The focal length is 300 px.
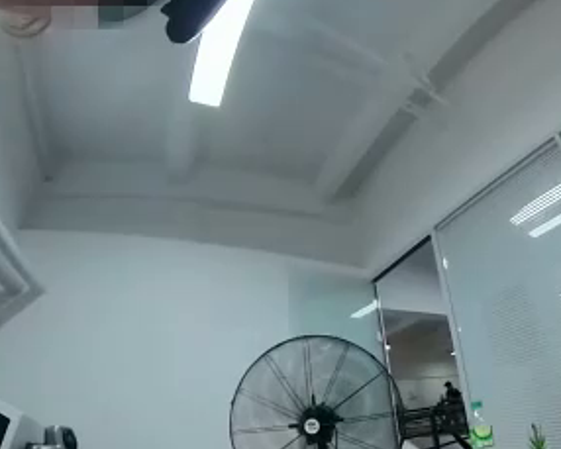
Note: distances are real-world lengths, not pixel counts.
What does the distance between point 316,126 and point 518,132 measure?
1745mm

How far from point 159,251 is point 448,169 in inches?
91.46

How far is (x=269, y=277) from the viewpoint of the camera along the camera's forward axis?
2.574 m

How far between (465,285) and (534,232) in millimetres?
580

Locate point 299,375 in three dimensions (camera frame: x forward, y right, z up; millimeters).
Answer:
(1226, 49, -656)

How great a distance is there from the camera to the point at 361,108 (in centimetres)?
270.0

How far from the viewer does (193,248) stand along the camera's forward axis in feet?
8.519

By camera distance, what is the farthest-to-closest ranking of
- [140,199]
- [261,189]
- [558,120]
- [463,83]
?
[261,189] → [140,199] → [463,83] → [558,120]

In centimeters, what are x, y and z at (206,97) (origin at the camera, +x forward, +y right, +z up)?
(197.6, -46.9, 77.9)

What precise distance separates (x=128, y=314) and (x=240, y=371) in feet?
2.973

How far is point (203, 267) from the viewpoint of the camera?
2.504 meters

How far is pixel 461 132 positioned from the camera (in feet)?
6.808

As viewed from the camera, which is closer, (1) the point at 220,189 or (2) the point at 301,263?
(2) the point at 301,263

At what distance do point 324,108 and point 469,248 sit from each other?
5.767ft

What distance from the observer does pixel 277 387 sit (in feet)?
4.118

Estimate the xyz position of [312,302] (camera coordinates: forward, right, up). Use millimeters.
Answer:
(2492, 252, -650)

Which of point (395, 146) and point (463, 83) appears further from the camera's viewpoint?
point (395, 146)

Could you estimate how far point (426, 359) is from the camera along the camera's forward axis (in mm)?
2037

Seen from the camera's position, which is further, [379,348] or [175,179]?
[175,179]

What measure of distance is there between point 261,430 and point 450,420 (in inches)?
55.49

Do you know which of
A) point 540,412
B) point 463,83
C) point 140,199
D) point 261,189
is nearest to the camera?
point 540,412

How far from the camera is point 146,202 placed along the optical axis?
276.3cm

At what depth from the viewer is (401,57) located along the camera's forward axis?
222.3 centimetres
